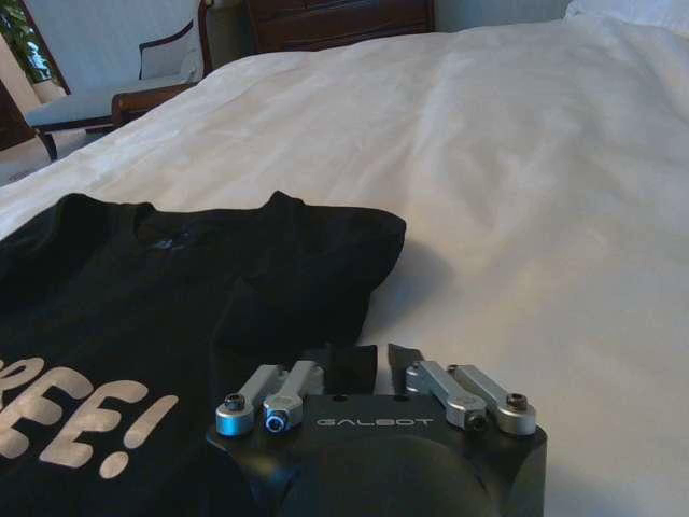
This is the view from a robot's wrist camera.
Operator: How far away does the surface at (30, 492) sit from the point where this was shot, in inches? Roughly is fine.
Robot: Its depth is about 8 in.
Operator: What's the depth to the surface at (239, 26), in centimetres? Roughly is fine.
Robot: About 276 cm.
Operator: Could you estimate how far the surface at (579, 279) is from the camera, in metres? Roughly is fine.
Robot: It's roughly 0.25 m from the lens.
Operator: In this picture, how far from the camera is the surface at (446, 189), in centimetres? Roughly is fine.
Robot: Roughly 37 cm.
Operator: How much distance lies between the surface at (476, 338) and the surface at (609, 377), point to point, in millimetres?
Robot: That's roughly 64 mm.
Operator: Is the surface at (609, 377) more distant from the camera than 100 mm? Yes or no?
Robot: yes
